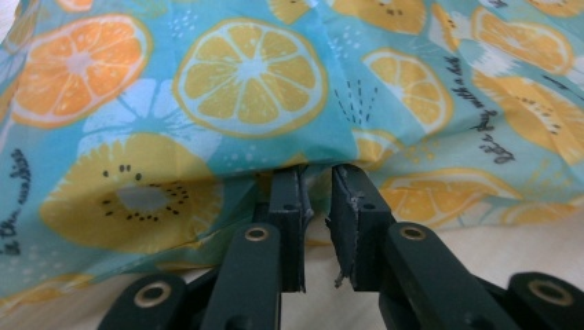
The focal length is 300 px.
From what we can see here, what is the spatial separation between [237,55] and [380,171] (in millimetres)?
59

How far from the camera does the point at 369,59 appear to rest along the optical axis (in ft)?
0.332

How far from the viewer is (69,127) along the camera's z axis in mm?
79

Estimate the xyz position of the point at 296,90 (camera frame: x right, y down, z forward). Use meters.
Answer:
(0.001, -0.023, 0.092)

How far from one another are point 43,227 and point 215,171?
0.045 meters

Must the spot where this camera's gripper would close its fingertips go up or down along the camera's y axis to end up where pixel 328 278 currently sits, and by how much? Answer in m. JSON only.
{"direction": "down", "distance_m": 0.038}

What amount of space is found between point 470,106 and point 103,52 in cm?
12.0

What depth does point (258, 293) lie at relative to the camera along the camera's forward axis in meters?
0.053

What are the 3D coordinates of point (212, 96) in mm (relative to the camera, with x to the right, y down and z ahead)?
(-23, -19, 85)

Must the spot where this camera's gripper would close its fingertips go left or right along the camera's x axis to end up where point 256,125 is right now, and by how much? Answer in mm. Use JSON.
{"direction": "left", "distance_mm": 20}

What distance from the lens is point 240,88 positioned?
0.088m

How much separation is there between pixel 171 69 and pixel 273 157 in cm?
4.0

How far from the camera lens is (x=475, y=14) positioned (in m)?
0.155

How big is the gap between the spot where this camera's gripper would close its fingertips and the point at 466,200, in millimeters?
57

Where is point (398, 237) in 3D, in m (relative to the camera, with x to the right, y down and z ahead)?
(0.024, 0.016, 0.068)

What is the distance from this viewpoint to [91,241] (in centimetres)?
8.0

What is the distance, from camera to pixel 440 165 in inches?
4.79

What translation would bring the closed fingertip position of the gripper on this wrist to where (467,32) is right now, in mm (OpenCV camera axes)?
(79, -74, 36)

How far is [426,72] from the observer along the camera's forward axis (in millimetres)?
109

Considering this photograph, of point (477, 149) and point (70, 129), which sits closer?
point (70, 129)

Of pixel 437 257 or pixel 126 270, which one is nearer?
pixel 437 257

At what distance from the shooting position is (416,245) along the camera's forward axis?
65 mm

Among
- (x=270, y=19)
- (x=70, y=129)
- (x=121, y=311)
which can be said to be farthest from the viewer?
(x=270, y=19)

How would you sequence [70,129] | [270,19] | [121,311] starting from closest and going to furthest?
[121,311] → [70,129] → [270,19]

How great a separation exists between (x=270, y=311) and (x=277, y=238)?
0.020 m

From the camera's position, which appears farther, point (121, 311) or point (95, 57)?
point (95, 57)

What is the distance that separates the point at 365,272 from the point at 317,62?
0.217ft
